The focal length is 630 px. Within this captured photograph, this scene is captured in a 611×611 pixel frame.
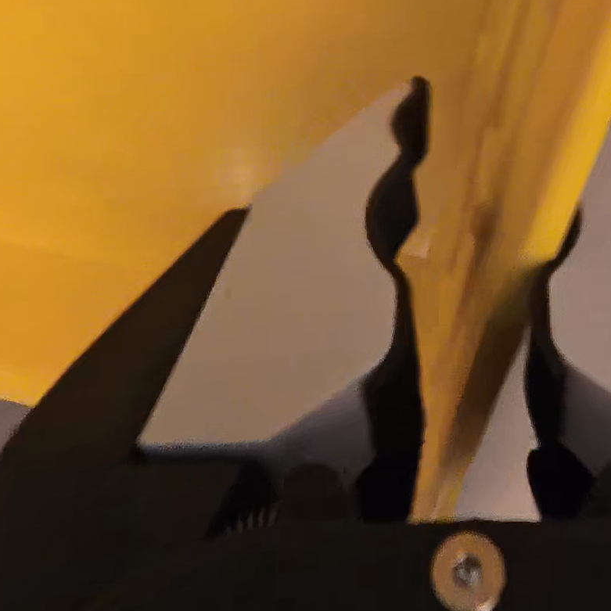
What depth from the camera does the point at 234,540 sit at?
6.3 centimetres

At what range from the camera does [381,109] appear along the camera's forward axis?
0.373 feet

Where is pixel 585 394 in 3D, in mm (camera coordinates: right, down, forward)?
(31, 10, 68)

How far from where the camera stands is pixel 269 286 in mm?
88

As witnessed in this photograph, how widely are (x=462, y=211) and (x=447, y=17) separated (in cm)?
5.6

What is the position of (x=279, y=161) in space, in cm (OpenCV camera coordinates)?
(-0.7, -4.8, 21.2)

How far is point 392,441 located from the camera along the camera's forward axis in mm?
85

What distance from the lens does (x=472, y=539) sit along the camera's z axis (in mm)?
57

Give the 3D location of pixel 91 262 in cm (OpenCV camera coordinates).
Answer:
(-7.6, -2.1, 27.2)

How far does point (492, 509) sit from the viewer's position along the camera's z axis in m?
0.340

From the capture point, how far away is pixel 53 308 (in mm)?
265

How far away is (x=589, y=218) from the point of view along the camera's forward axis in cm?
8.4

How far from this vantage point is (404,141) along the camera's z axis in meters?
0.116
